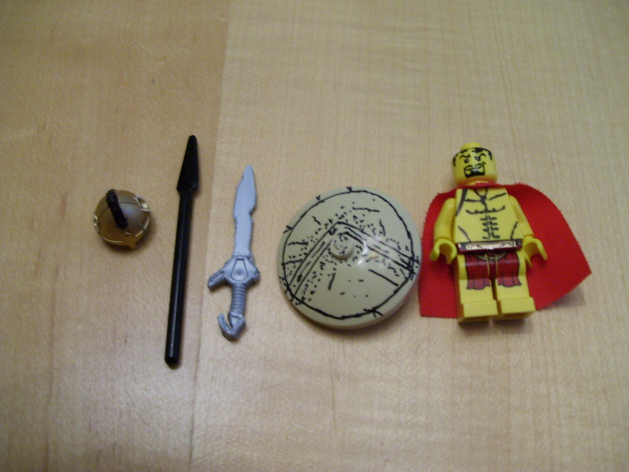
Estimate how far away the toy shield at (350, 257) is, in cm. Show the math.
Endpoints: (277, 257), (420, 257)
True span ≈ 3.2 cm
Span in pixels = 420 − 277 = 143 px
Focal length ≈ 650 px
Distance = focal length × true span / span in pixels = 650 × 3.2 / 143 = 14.5 cm
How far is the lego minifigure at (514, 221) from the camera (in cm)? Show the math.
Endpoints: (476, 142), (476, 321)
True span ≈ 4.0 cm
Span in pixels = 321 − 142 = 179 px
Distance = focal length × true span / span in pixels = 650 × 4.0 / 179 = 14.5 cm
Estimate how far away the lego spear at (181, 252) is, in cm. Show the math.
Endpoints: (192, 135), (174, 367)
True span ≈ 5.6 cm
Span in pixels = √((192 − 174)² + (367 − 135)²) = 233 px
Distance = focal length × true span / span in pixels = 650 × 5.6 / 233 = 15.6 cm
